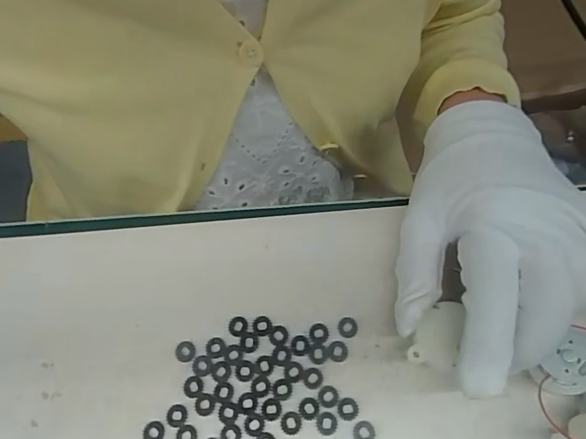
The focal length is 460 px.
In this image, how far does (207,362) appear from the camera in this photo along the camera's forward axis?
9.33 inches

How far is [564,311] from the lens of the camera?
193mm

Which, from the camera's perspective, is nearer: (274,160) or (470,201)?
(470,201)

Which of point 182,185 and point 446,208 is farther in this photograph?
point 182,185

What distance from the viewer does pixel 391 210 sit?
0.843ft

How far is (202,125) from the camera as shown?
25.3 centimetres

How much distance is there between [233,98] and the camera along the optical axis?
24.8cm

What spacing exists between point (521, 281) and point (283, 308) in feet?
0.385

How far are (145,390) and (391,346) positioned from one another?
12.8 cm

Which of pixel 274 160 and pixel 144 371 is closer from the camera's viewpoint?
pixel 144 371

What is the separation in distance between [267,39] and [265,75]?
0.020m

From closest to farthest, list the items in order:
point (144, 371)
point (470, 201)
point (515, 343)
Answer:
point (515, 343)
point (470, 201)
point (144, 371)

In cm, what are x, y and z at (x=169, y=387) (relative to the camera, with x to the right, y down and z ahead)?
(-6.3, 8.6, 23.3)

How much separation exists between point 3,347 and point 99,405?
64 millimetres

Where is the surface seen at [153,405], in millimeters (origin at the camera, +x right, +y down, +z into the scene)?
(-71, 94, 230)

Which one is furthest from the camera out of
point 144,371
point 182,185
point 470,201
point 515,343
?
point 182,185

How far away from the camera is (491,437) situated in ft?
0.704

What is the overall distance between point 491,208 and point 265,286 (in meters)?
0.122

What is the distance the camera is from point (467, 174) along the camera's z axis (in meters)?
0.224

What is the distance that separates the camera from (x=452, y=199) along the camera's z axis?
0.224 m

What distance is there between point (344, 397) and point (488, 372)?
7.1cm

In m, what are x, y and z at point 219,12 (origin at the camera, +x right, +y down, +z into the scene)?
(-0.035, -0.099, 0.219)

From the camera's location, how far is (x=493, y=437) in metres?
0.214
